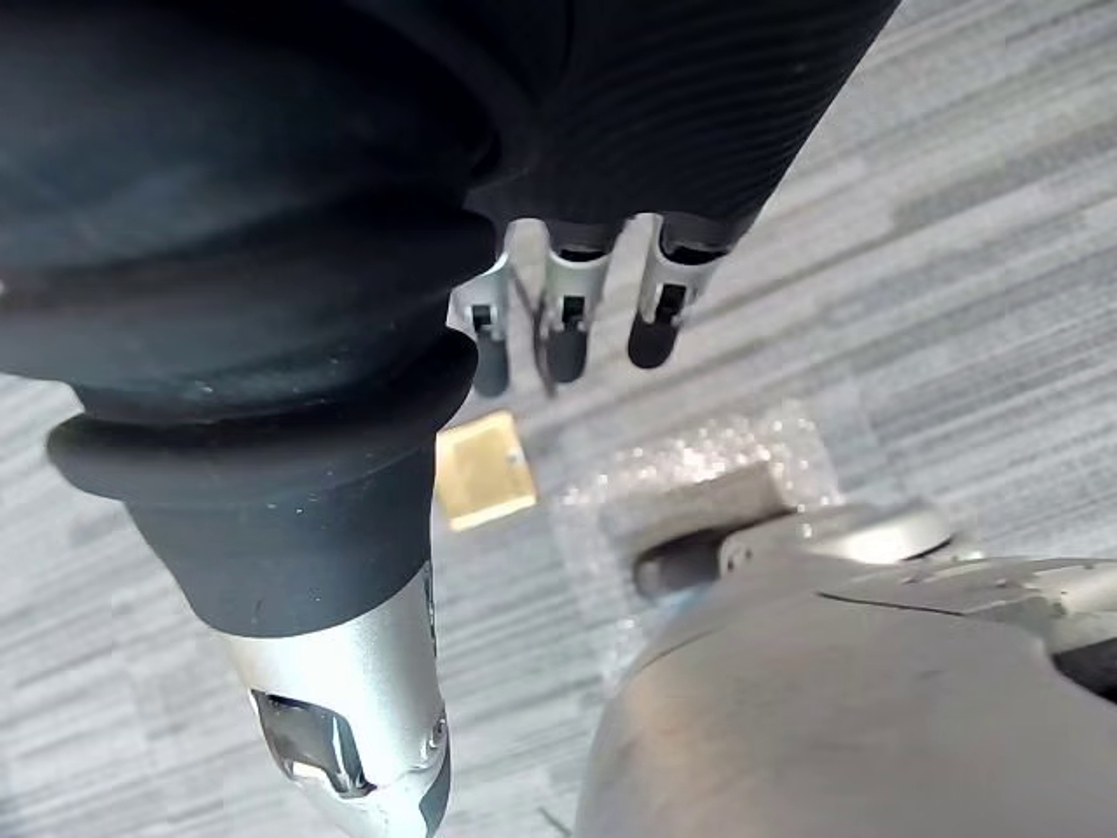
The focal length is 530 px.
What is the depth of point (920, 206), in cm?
57.1
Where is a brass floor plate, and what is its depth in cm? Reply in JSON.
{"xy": [482, 484], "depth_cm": 63.3}
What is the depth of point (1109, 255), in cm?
53.6
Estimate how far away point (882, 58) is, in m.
0.59
